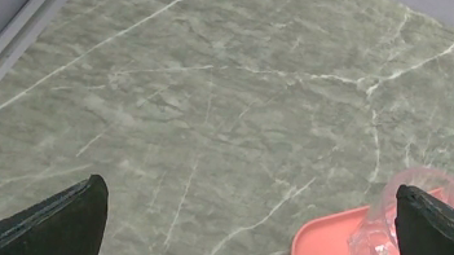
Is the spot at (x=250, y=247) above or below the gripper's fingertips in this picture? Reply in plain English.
The spot at (x=250, y=247) appears below the gripper's fingertips in the picture.
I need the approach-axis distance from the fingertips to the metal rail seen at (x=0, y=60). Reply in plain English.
In the gripper's forward direction, the gap from the tips to the metal rail seen at (x=0, y=60) measures 26.7 cm.
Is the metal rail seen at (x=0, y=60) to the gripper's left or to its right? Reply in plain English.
Horizontally, the metal rail seen at (x=0, y=60) is offset from the gripper to the left.
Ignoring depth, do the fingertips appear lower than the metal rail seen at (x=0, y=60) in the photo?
Yes.
